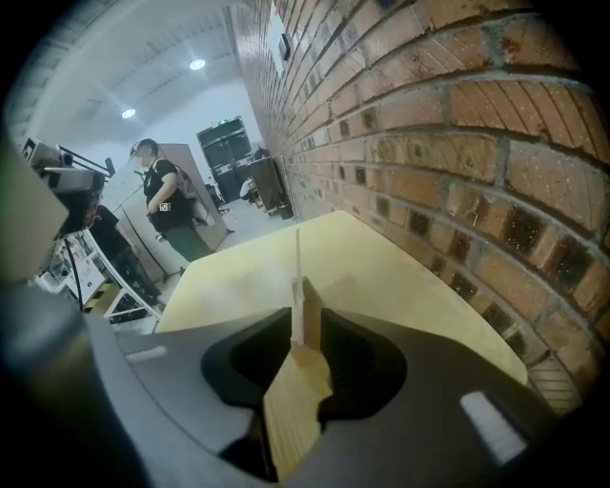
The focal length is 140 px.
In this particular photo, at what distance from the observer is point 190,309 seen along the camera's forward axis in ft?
0.88

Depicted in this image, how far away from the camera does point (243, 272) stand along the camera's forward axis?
347 mm

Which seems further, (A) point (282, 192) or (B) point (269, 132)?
(A) point (282, 192)

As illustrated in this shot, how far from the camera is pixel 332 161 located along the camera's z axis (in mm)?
444

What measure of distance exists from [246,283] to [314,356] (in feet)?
0.71

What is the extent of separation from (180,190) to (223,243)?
138.9 centimetres

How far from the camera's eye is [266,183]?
2427mm

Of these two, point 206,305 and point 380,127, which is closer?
point 380,127

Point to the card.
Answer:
(299,258)

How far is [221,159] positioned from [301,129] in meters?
5.13

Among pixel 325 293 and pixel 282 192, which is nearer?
pixel 325 293

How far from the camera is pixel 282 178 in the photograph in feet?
7.39

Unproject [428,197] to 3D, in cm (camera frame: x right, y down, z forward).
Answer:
(18.8, -6.5, 17.5)

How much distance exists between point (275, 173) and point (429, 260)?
2640mm

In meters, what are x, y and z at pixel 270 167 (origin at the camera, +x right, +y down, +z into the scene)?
(-0.619, -1.286, 2.344)

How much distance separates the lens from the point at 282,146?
3.977 feet

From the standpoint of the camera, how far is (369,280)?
9.45 inches

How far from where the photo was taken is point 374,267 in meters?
0.26
